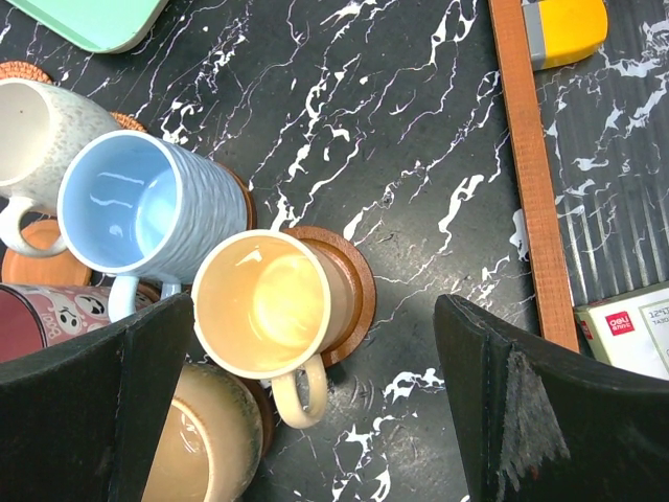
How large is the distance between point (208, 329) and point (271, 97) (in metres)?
0.21

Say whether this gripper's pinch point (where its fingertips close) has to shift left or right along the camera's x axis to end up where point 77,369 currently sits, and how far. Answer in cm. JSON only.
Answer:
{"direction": "left", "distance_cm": 4.2}

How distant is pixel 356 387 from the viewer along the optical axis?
0.31m

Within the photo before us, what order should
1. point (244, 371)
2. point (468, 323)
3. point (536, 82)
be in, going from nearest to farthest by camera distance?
point (468, 323)
point (244, 371)
point (536, 82)

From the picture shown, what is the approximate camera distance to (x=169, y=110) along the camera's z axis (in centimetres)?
36.4

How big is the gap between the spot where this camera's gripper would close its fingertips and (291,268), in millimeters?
167

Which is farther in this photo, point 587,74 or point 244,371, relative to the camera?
point 587,74

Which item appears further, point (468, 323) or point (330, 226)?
point (330, 226)

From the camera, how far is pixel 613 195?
0.955 feet

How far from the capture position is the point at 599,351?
0.26m

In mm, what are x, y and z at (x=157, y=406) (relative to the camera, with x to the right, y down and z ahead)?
(-50, 43, 116)

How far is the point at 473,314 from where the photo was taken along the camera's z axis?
11.8 cm

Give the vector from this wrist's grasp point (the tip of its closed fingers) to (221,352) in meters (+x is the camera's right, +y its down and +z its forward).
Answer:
(-0.056, 0.038, 0.080)

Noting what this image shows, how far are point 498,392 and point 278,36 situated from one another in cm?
35.0

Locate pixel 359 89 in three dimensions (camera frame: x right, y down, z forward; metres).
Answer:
(0.019, -0.135, 0.335)

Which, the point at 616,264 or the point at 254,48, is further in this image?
the point at 254,48

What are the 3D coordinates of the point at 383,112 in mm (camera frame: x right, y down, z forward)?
(38, -114, 329)

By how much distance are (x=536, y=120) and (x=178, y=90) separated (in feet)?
0.97

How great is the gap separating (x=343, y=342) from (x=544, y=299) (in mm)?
141

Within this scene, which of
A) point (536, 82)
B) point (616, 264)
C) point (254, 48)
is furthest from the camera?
point (254, 48)

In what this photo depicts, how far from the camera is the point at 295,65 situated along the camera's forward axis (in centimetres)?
34.7

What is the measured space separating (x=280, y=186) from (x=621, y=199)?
0.833ft

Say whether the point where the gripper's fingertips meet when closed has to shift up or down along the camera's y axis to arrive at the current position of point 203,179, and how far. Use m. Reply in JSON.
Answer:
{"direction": "up", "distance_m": 0.066}

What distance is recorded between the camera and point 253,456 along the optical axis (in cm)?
26.1

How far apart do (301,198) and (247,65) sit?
130 mm

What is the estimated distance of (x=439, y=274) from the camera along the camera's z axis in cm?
30.9

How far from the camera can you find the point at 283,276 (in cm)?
31.5
